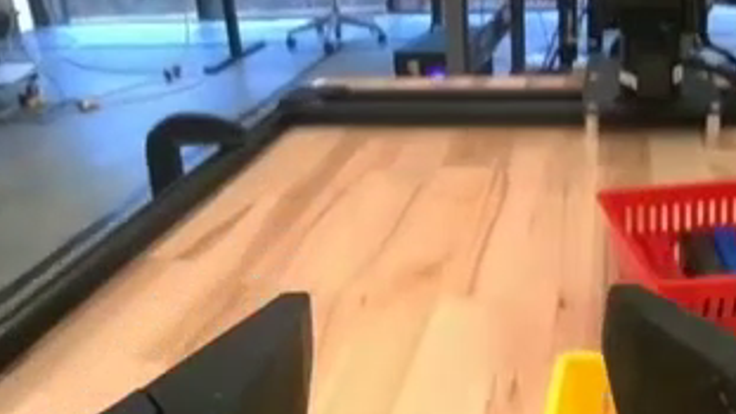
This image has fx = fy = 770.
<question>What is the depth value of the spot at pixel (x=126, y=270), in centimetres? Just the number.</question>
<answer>53.6</answer>
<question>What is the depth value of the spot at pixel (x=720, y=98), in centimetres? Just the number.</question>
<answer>68.9</answer>
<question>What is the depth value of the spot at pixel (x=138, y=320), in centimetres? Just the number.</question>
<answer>47.3</answer>
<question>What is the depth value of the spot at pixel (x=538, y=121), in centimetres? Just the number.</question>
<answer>74.2</answer>
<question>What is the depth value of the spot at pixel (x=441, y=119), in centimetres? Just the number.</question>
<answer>77.2</answer>
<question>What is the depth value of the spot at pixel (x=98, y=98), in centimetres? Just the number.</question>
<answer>411.4</answer>
